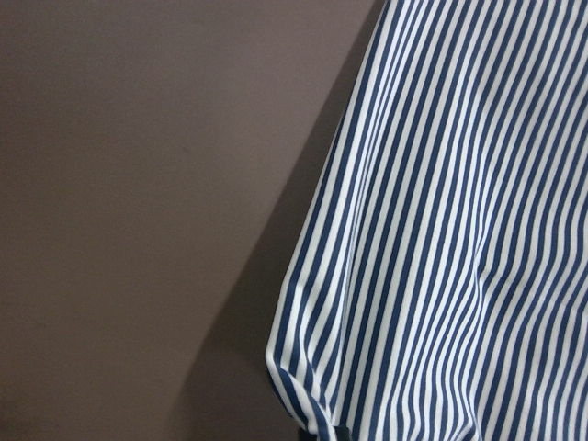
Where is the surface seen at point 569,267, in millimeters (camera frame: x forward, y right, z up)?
(222, 143, -23)

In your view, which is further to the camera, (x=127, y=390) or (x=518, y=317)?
(x=518, y=317)

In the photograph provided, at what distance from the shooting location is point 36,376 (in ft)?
0.661

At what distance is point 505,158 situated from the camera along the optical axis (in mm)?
227

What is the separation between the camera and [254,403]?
204 mm

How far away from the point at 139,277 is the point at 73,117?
0.284ft

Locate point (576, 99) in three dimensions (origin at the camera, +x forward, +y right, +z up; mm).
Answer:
(229, 152, 66)

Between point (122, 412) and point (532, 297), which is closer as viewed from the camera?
point (122, 412)

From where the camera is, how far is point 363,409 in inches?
7.95

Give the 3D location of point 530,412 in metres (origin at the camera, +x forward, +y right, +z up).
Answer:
(0.216, 0.120, -0.096)

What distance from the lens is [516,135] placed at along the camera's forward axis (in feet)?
0.749

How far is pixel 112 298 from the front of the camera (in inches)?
8.10

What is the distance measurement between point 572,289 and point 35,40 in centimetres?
30.4

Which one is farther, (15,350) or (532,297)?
(532,297)

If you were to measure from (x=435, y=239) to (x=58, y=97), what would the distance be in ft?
0.658

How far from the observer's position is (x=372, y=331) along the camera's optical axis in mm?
208

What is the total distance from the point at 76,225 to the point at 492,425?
22.9 centimetres

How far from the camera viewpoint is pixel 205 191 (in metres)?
0.211

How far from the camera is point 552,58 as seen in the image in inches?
9.00

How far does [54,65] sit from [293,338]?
178mm

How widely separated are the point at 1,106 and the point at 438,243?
228mm
